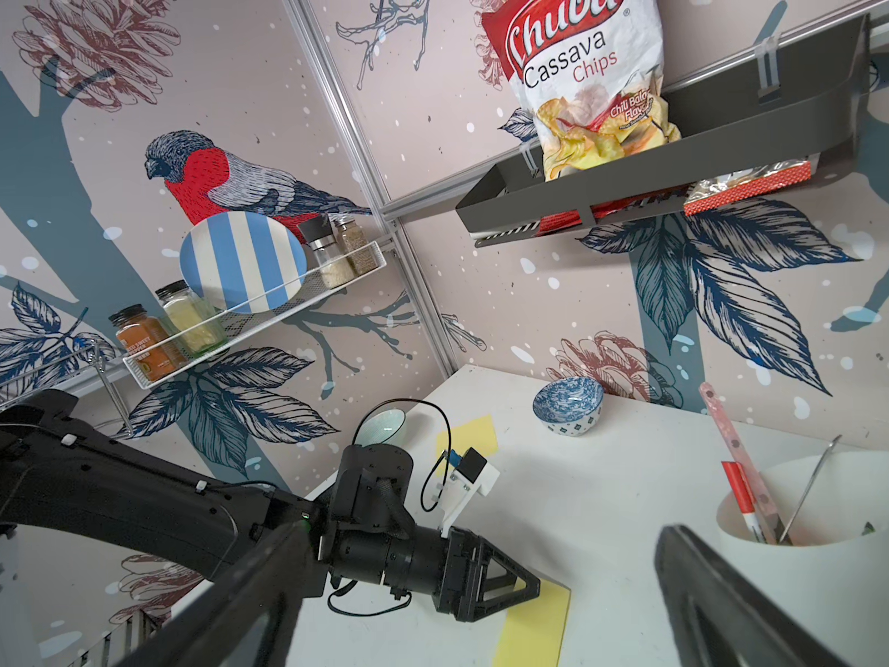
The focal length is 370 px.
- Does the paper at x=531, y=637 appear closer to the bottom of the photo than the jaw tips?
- Yes.
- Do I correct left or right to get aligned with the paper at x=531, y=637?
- Right.
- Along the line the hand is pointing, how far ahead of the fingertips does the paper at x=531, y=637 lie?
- 5.9 inches.
